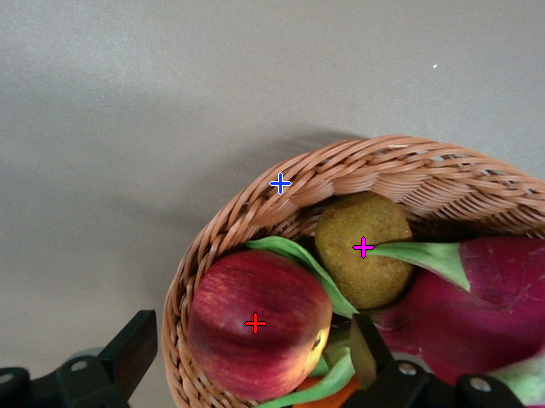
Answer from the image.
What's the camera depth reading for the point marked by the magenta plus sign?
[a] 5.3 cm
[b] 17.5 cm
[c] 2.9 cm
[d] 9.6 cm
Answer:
b
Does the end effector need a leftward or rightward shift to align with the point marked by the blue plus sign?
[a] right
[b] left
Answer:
a
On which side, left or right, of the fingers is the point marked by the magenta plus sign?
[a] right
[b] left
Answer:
a
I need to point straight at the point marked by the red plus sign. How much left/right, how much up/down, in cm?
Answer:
right by 0.2 cm and up by 1.3 cm
